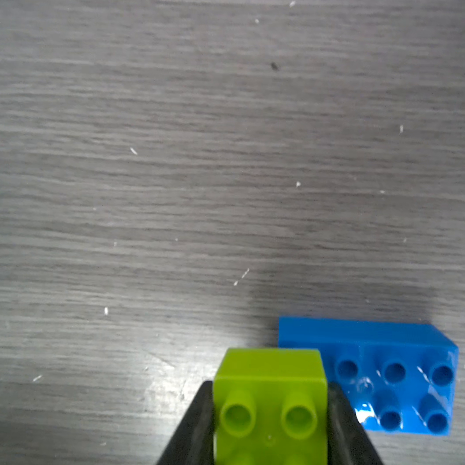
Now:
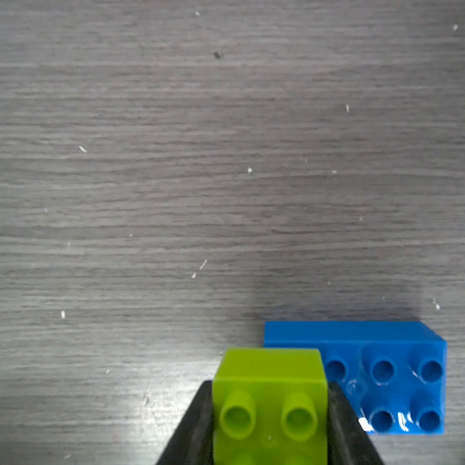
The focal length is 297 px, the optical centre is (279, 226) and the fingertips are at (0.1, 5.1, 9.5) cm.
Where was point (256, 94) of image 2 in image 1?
[310, 108]
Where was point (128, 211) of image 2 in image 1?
[175, 215]
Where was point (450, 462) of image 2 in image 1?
out of view
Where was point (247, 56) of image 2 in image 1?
[305, 69]
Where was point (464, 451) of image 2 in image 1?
out of view
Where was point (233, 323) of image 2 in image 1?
[271, 332]
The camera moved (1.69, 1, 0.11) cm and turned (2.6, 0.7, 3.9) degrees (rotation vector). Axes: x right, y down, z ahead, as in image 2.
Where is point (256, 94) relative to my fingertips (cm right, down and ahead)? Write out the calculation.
In image 1: (310, 108)
Lens distortion: small
Corrected for the turn = (310, 108) rotated by (-2.6, -0.7, -3.9) degrees = (298, 122)
Parallax in x = 298 - 256 = 42 px
Pixels from centre = 298 - 279 = 19 px
Depth = (focal length · move right - pixels from centre · move ahead) / parallax = (297 · 1.69 - 19 · 0.11) / 42 = (501.93 - 2.09) / 42 = 499.84 / 42 = 11.9 cm
Right of the camera ≈ -0.9 cm
Down from the camera ≈ -5.0 cm
Offset = (right, down, depth) - fingertips = (-0.9, -5.0, 11.9) - (0.1, 5.1, 9.5) = (-1.0, -10.1, 2.4) cm
Between the fingers? no
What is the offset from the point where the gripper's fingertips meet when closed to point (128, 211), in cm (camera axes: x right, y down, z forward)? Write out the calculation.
In image 1: (175, 215)
Lens distortion: small
Corrected for the turn = (175, 215) rotated by (-2.6, -0.7, -3.9) degrees = (171, 236)
Parallax in x = 171 - 128 = 43 px
Pixels from centre = 171 - 279 = -108 px
Depth = (focal length · move right - pixels from centre · move ahead) / parallax = (297 · 1.69 - (-108) · 0.11) / 43 = (501.93 - (-11.88)) / 43 = 513.81 / 43 = 11.9 cm
Right of the camera = (x - centre x) · depth / focal length = (128 - 279) · 11.9 / 297 = -6.1 cm
Down from the camera = (y - centre y) · depth / focal length = (211 - 226) · 11.9 / 297 = -0.6 cm
Offset = (right, down, depth) - fingertips = (-6.1, -0.6, 11.9) - (0.1, 5.1, 9.5) = (-6.2, -5.7, 2.4) cm
Between the fingers? no
